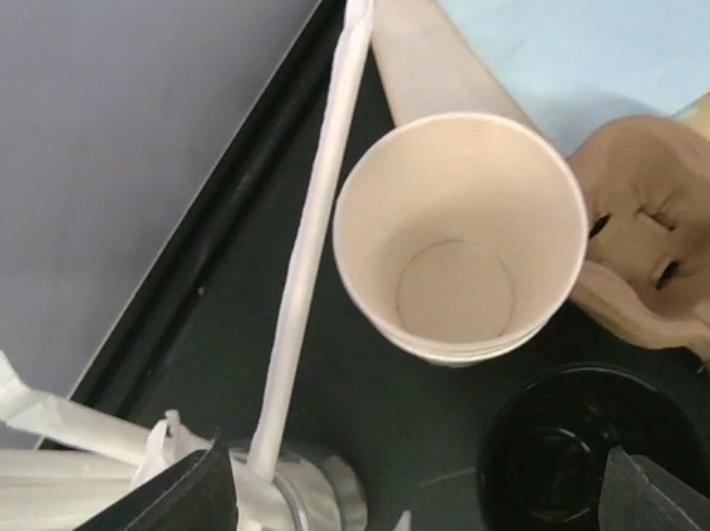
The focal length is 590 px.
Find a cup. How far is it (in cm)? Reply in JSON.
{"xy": [462, 225], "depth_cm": 28.9}
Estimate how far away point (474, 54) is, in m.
0.363
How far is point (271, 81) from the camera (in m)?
0.435
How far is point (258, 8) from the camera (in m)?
0.390
